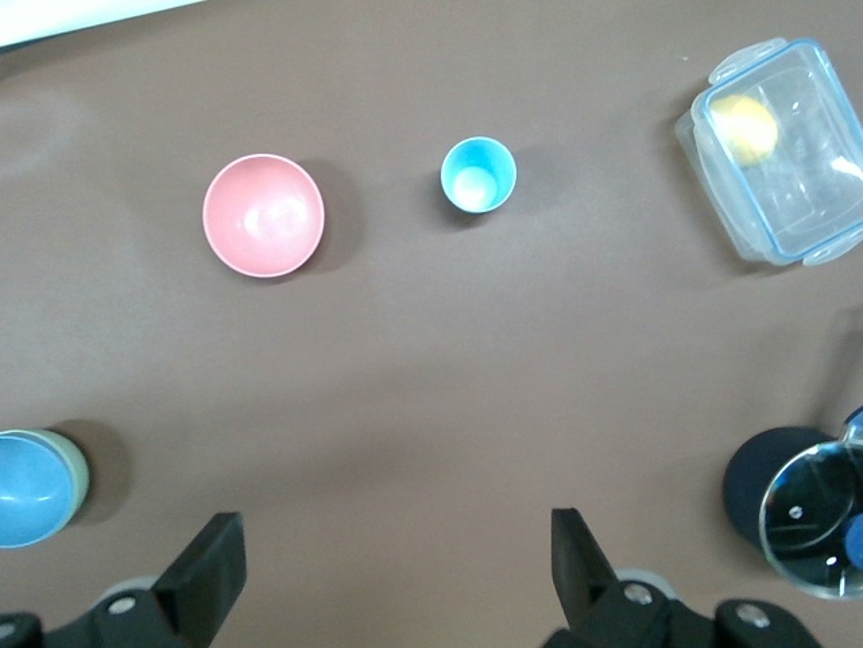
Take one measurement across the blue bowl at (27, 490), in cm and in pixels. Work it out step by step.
Actual size: about 12.6 cm
Opposite edges: (45, 431), (45, 539)
Apparent size = 539 - 431 = 108 px
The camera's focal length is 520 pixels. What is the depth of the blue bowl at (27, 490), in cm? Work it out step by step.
Depth = focal length * actual size / apparent size = 520 * 12.6 / 108 = 60.7 cm
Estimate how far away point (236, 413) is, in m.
0.641
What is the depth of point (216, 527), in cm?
13.7
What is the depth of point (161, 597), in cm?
11.2
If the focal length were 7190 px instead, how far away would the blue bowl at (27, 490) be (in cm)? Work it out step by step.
Depth = focal length * actual size / apparent size = 7190 * 12.6 / 108 = 838.8 cm
